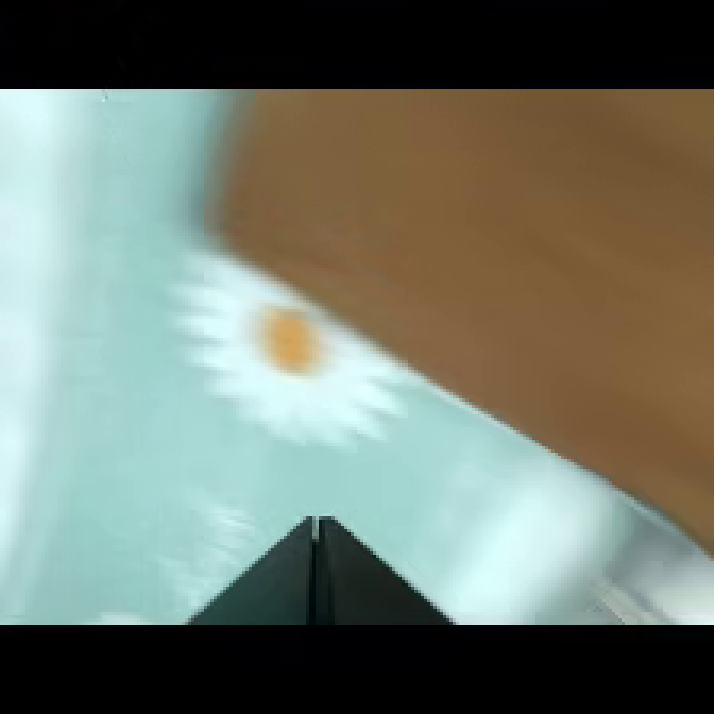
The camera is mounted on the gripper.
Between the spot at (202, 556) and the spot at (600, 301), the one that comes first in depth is the spot at (600, 301).
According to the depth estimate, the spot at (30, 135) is 42.5 cm from the camera.
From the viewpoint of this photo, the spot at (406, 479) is 44.1 cm away.
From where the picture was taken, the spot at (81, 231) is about 44.3 cm away.
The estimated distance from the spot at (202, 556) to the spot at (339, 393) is 16.8 cm.
